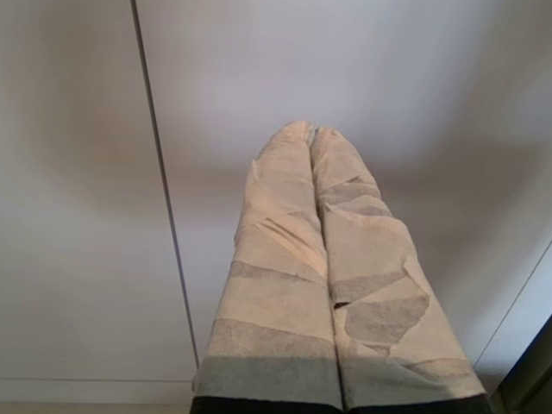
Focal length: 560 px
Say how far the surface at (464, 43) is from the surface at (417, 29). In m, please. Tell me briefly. 0.046 meters or so.
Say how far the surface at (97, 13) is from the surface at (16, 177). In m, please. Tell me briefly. 0.233 meters or so.
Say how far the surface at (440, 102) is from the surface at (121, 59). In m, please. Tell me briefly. 0.295 meters or so.
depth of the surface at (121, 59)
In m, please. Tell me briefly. The camera is 0.474 meters from the surface at (121, 59).
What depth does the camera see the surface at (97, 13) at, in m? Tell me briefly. 0.439 meters from the camera.
